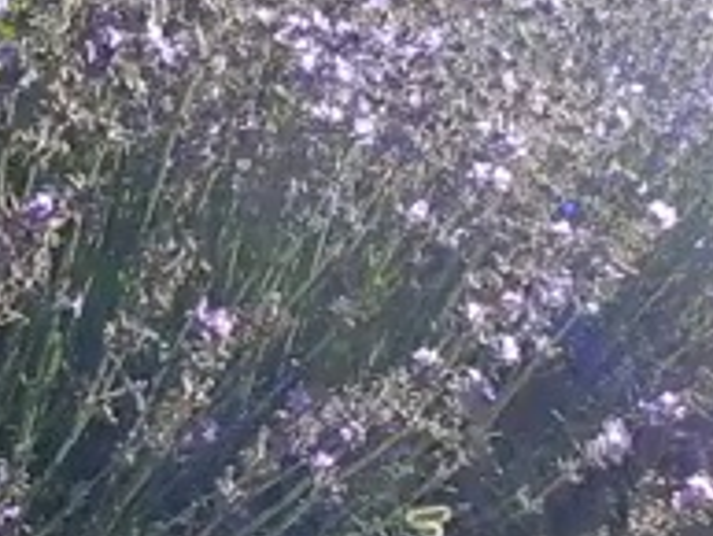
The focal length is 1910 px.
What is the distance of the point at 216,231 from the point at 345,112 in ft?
0.94

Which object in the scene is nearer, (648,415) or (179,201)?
(179,201)

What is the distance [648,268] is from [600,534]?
84 cm

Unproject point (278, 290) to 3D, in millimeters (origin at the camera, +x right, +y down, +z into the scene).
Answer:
(-98, 28, 2470)

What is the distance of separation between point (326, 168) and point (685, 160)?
1.40 meters

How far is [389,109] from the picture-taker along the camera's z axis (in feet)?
8.40

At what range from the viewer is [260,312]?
2.21 meters

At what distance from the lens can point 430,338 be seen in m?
2.76

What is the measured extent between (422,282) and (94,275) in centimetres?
64

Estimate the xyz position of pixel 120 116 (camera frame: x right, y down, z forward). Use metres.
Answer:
(-0.29, -0.19, 2.40)

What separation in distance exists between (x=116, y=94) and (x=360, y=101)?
14.3 inches

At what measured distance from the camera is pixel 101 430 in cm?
238

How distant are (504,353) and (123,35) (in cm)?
60

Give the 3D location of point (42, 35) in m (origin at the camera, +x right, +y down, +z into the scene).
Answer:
(-0.34, -0.25, 2.12)

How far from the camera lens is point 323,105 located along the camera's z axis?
2.45 metres

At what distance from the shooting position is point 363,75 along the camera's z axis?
254cm

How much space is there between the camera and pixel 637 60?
384 cm

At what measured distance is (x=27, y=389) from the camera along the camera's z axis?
215 centimetres

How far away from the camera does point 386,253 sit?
8.66 ft

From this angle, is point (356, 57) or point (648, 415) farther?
point (648, 415)
